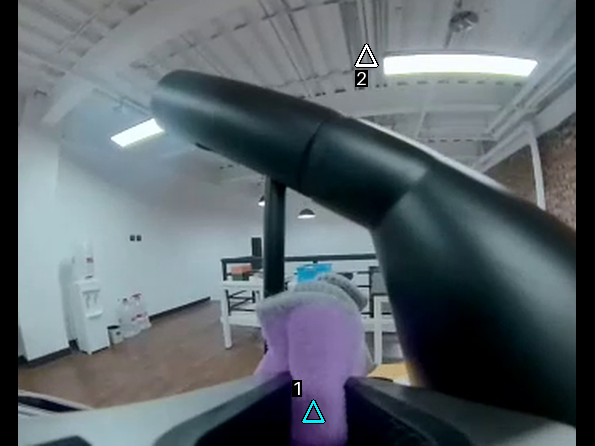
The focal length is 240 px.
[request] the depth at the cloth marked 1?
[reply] Roughly 0.08 m from the viewpoint.
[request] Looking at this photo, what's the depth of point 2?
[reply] 2.12 m, roughly.
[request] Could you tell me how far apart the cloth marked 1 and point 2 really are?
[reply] About 2.77 m.
